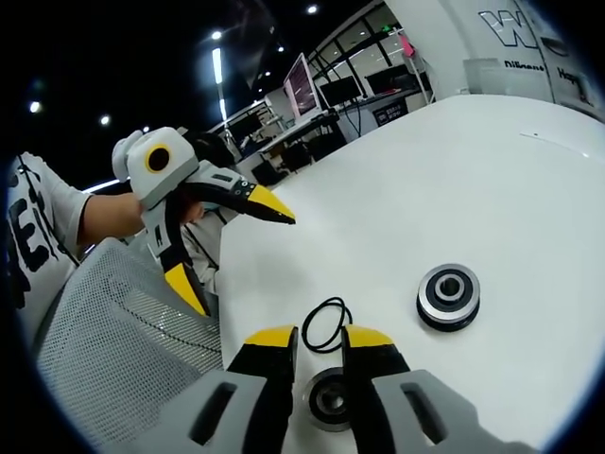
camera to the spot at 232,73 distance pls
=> The camera is 271.3 cm from the spot at 232,73.
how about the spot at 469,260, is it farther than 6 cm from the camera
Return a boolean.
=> true
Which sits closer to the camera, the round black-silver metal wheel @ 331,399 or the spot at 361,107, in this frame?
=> The round black-silver metal wheel @ 331,399 is closer.
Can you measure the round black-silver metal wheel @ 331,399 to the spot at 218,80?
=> It's about 397.6 cm.
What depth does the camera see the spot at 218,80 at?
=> That's 246.3 cm.
